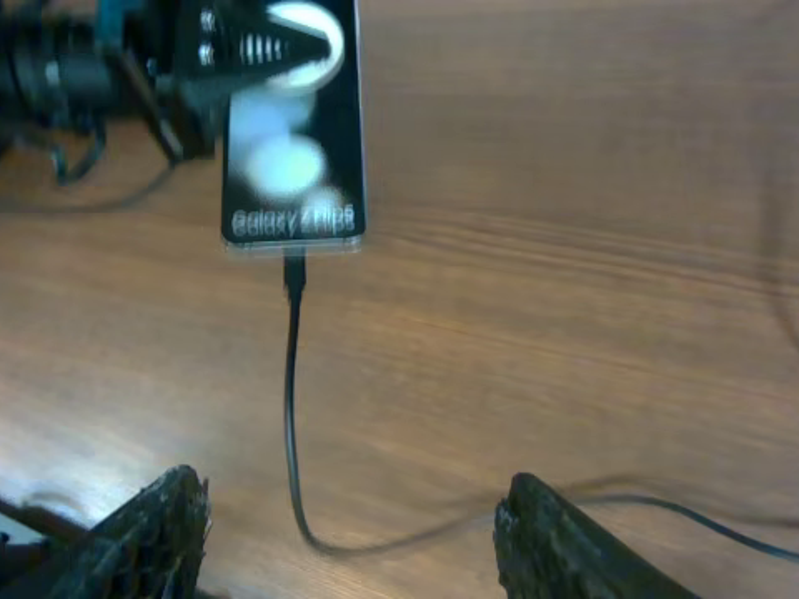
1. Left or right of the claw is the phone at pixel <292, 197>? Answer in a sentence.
Compared with the jaws, the phone at pixel <292, 197> is off to the left.
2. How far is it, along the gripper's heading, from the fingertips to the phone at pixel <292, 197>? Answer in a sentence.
The gripper's remaining advance to be level with the phone at pixel <292, 197> is 19.5 cm.
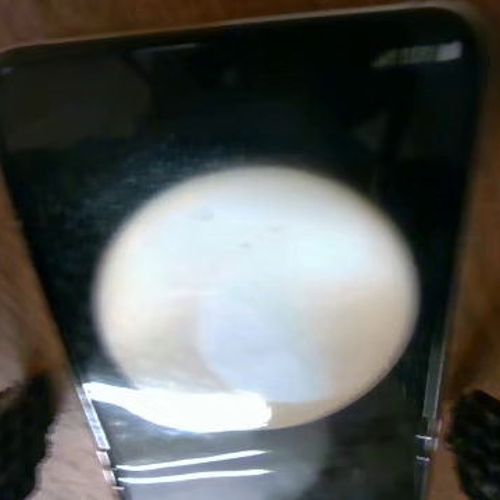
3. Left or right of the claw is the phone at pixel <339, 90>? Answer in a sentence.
Compared with the jaws, the phone at pixel <339, 90> is off to the right.
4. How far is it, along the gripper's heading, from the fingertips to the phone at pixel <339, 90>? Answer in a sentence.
The gripper's remaining advance to be level with the phone at pixel <339, 90> is 0.6 cm.
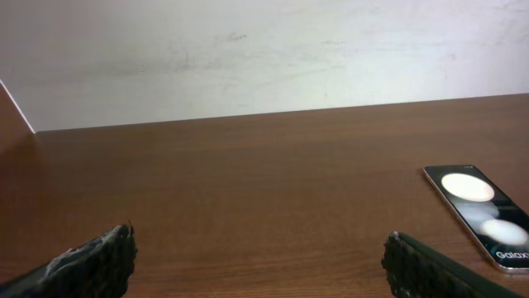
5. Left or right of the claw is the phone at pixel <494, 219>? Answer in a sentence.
Compared with the jaws, the phone at pixel <494, 219> is off to the right.
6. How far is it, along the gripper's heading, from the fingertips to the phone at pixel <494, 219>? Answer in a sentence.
The gripper's remaining advance to be level with the phone at pixel <494, 219> is 16.2 cm.
